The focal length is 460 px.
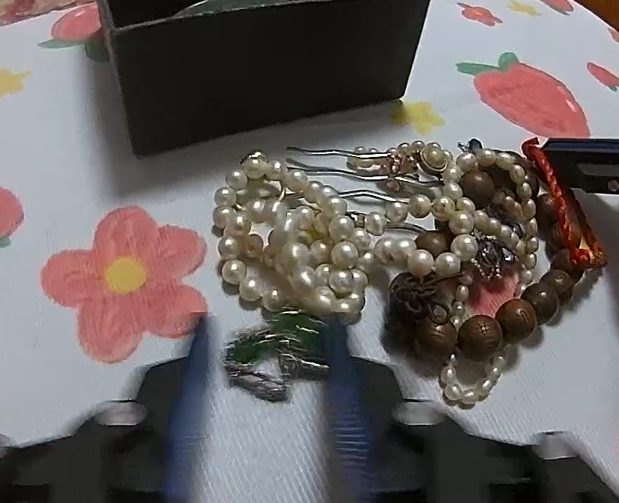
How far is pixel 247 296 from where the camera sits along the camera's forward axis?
138 mm

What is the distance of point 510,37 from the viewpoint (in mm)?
275

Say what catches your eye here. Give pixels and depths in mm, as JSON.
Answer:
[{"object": "small green-and-silver brooch", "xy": [271, 351], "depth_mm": 128}]

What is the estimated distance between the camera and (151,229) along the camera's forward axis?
0.496ft

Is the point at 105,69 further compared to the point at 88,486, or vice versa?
the point at 105,69

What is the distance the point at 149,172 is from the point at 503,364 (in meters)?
0.14

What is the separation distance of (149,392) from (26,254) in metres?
0.09

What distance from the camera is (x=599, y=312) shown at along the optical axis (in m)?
0.15

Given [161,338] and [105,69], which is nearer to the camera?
[161,338]

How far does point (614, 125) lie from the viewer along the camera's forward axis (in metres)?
0.23

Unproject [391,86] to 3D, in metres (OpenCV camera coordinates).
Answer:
(0.038, -0.074, 0.198)

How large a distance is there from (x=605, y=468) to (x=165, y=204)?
0.591ft

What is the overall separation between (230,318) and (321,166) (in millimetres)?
73

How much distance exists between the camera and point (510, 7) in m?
0.32

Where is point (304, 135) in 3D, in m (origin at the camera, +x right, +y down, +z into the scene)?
(-0.002, -0.048, 0.187)

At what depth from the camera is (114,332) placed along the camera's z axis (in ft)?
0.42

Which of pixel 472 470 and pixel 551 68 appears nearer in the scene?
pixel 472 470

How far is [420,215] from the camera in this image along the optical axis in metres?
0.14
